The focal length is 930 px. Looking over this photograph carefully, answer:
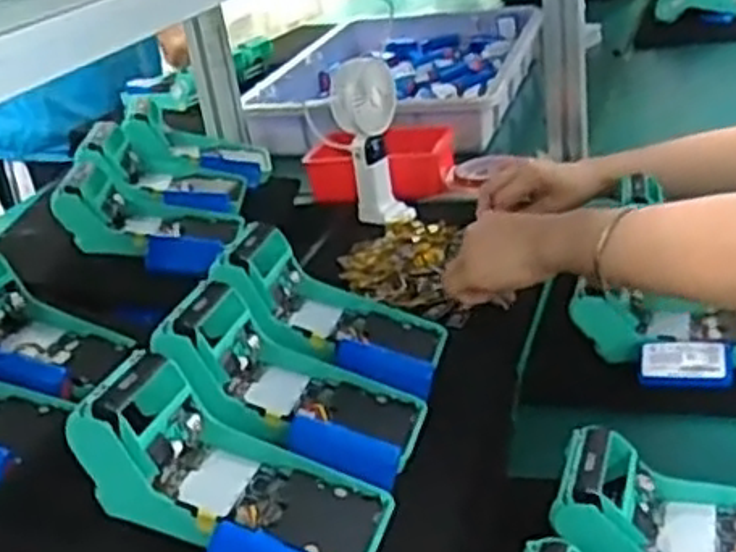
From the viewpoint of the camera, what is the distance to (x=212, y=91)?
1.250m

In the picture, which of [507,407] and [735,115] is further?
[735,115]

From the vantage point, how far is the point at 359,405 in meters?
0.615

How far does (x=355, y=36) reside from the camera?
1.792 m

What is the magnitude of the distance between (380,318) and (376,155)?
35.7 cm

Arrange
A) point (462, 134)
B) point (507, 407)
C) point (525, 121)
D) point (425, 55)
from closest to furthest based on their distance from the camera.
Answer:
point (507, 407), point (462, 134), point (525, 121), point (425, 55)

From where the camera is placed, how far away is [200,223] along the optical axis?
95.2 cm

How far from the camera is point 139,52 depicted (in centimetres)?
170.7

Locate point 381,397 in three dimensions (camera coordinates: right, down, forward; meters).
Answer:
(0.009, 0.082, 0.623)

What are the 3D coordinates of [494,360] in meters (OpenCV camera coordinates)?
(0.101, 0.068, 0.744)

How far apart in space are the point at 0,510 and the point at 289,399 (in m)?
0.188

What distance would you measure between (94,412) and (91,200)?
1.470 ft

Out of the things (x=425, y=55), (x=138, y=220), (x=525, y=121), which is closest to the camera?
(x=138, y=220)

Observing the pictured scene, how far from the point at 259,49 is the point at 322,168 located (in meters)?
0.601

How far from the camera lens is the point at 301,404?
61.0 cm

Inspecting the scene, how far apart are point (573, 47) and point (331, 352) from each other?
58.8 centimetres

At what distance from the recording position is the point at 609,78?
1.726m

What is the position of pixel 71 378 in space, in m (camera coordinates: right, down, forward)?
(-0.220, 0.076, 0.691)

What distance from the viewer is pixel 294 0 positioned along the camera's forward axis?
2.749m

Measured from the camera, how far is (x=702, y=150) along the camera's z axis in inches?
40.17

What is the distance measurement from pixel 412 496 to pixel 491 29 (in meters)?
1.326

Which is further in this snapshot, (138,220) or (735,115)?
(735,115)

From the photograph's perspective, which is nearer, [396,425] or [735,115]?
[396,425]
